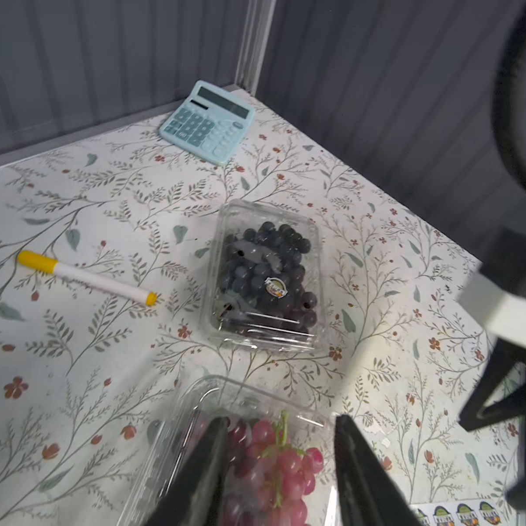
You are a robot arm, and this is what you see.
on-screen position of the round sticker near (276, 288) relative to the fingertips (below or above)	above
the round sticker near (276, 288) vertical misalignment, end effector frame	down by 0.073 m
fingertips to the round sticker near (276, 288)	0.211 m
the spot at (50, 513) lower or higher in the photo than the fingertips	lower
